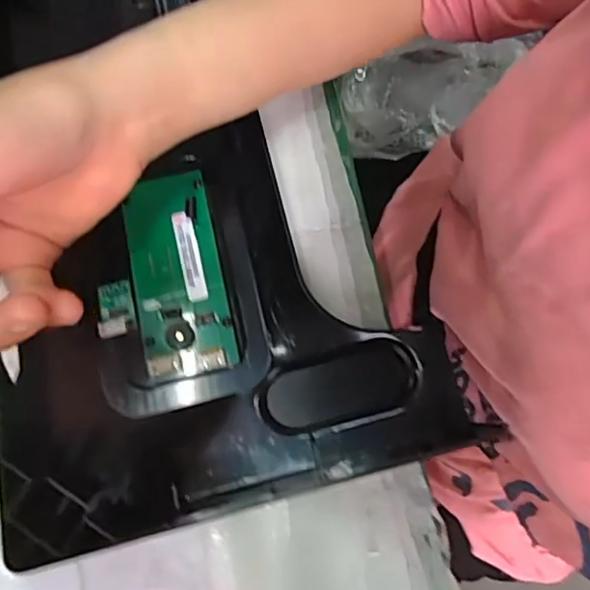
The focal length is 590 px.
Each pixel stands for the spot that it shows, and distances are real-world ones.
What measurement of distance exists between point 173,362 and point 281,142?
5.52 inches

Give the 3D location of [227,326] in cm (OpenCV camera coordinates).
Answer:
(-3.5, 1.2, 31.3)

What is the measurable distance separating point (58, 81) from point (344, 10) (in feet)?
0.515

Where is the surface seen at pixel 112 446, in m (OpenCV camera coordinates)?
(-0.087, 0.067, 0.300)

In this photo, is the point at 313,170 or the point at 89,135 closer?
the point at 89,135

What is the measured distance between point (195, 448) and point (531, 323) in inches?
6.65

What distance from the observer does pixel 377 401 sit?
1.004 feet

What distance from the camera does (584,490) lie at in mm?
245

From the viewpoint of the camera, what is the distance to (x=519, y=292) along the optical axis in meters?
0.270

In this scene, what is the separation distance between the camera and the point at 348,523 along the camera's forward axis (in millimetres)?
307

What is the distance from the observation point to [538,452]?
26.6 centimetres

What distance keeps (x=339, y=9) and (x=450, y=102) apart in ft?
1.809

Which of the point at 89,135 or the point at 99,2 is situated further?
the point at 99,2

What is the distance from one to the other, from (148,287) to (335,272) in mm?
102

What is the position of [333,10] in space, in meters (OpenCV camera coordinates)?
(0.020, -0.147, 0.280)

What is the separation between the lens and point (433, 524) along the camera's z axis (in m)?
0.314

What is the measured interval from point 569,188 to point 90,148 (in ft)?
0.612

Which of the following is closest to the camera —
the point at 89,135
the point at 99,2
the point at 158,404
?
the point at 89,135

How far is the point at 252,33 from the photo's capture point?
25.1cm

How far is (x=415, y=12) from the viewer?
0.311 m

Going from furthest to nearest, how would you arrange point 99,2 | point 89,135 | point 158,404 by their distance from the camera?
point 99,2 → point 158,404 → point 89,135

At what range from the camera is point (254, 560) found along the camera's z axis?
302 millimetres

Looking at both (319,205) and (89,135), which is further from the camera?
(319,205)
